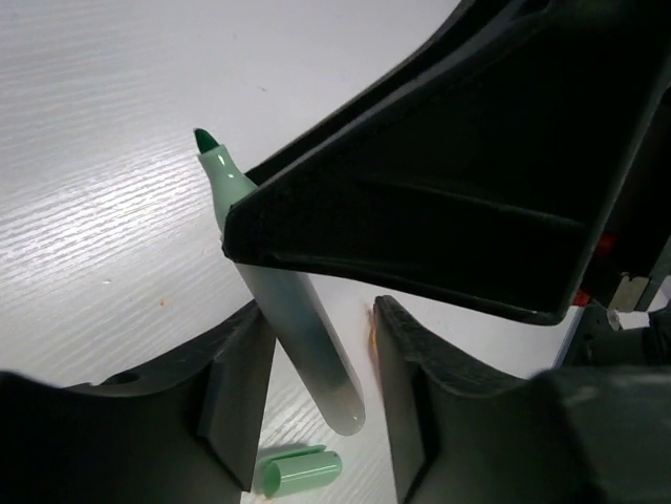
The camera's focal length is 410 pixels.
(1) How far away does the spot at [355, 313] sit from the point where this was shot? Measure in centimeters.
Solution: 28.2 cm
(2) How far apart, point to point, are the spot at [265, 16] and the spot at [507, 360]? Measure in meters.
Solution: 0.352 m
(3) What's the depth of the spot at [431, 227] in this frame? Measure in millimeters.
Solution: 89 mm
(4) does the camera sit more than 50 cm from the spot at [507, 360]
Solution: no
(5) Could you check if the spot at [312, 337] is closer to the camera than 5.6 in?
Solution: yes
